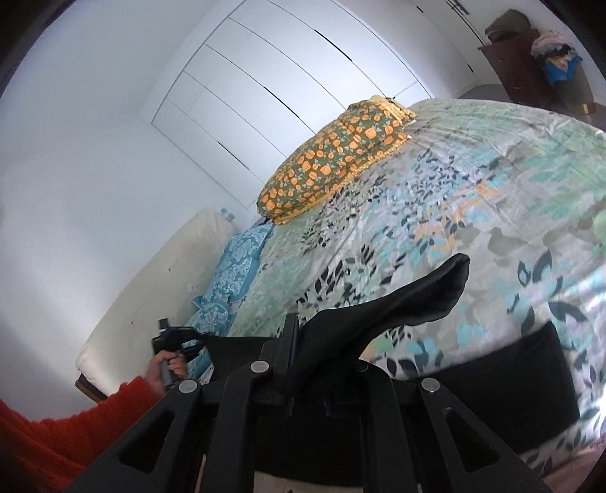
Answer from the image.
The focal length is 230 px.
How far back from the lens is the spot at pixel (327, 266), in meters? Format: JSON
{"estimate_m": 0.70}
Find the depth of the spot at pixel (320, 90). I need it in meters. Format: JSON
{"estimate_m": 1.78}
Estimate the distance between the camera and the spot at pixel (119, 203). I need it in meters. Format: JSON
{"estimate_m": 1.43}
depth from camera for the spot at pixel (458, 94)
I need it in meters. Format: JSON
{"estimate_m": 1.79}
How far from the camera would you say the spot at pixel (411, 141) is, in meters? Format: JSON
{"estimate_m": 0.83}
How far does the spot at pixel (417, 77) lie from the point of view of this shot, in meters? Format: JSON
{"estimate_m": 1.52}
